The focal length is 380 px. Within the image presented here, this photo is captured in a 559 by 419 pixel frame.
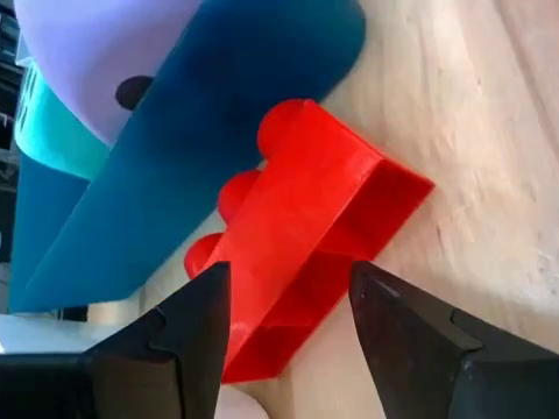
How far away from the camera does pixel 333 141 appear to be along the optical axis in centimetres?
11.0

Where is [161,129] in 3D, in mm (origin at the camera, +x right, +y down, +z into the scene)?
(-44, -30, 138)

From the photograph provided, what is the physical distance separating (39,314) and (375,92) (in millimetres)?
224

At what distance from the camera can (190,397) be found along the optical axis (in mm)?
64

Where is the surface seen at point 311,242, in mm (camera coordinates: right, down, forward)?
(9, 10, 110)

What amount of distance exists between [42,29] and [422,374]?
0.456 ft

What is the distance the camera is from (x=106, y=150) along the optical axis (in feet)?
0.689

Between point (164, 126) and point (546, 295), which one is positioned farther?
point (164, 126)

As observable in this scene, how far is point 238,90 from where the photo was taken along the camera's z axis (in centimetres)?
13.6

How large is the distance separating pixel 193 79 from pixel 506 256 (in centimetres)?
10.7

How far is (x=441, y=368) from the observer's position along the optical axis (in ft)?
0.210

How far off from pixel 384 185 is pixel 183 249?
0.142m

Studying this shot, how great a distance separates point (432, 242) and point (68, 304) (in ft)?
0.695

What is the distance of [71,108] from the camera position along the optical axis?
0.128 m

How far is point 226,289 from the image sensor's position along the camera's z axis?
3.57 inches

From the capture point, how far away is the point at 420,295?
8.3 centimetres

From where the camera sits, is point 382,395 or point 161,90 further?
point 161,90

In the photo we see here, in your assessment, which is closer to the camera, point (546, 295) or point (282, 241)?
point (546, 295)

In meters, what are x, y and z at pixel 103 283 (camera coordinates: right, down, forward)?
(-0.106, 0.044, 0.220)

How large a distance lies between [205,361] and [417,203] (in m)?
0.080

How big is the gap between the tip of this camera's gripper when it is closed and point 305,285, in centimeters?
1.0

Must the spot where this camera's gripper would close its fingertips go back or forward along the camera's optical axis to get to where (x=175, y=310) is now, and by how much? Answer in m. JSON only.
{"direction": "back", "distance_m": 0.037}

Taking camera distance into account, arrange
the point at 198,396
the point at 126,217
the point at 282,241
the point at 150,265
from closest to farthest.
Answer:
1. the point at 198,396
2. the point at 282,241
3. the point at 126,217
4. the point at 150,265

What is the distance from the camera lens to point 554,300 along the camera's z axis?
0.093 metres

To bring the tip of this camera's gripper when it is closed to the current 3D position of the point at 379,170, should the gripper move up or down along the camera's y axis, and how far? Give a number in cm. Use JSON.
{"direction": "up", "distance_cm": 3.0}

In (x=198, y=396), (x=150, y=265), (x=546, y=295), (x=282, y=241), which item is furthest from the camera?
(x=150, y=265)

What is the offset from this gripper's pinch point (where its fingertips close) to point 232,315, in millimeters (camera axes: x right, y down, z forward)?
(-21, 16, 18)
